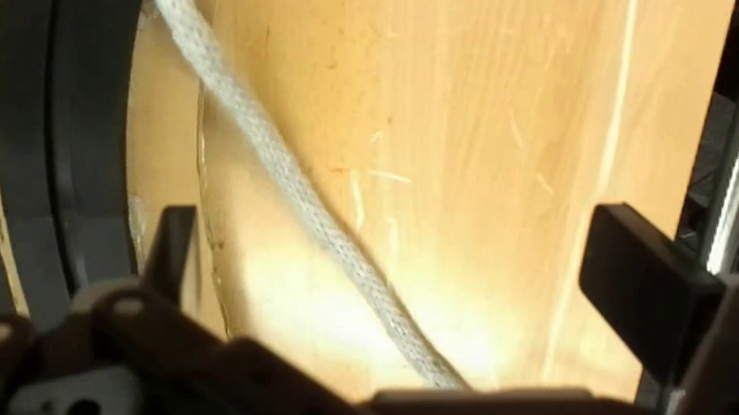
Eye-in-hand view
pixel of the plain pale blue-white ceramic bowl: no plain pale blue-white ceramic bowl visible
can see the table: yes
